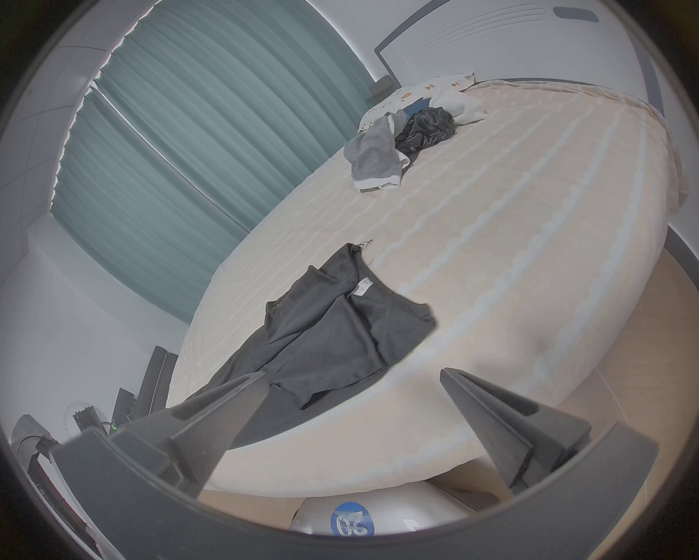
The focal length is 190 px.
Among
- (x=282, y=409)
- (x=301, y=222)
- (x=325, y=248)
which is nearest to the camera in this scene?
(x=282, y=409)

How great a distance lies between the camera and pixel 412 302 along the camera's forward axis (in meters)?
0.20

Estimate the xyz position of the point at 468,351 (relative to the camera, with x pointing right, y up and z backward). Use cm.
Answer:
(10.2, -6.1, -14.0)

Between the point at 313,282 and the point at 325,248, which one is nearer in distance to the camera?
the point at 313,282

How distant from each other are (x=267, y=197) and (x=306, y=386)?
169.3 cm

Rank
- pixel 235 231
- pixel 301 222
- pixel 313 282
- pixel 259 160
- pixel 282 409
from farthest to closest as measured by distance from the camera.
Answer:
1. pixel 235 231
2. pixel 259 160
3. pixel 301 222
4. pixel 313 282
5. pixel 282 409

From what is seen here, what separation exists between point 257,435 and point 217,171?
179.9 centimetres

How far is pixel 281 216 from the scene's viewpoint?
91.2 cm

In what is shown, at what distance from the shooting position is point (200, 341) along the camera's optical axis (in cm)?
63.3

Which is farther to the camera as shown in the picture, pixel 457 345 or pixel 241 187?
pixel 241 187

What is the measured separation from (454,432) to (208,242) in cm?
212.2

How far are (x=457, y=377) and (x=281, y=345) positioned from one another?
270 mm

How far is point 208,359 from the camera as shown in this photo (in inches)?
18.99

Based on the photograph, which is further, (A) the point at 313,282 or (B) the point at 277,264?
(B) the point at 277,264

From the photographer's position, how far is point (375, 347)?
182 mm

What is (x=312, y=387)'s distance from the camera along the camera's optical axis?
189 millimetres

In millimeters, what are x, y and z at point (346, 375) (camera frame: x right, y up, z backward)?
(-3, -97, -182)

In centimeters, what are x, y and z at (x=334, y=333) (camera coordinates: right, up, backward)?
(-1.8, -6.3, -22.2)

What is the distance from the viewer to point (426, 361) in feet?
0.52

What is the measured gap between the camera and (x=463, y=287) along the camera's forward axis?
174 millimetres

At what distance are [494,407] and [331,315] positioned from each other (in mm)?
205

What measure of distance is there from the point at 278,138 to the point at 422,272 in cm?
164.0

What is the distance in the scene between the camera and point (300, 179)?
1487mm
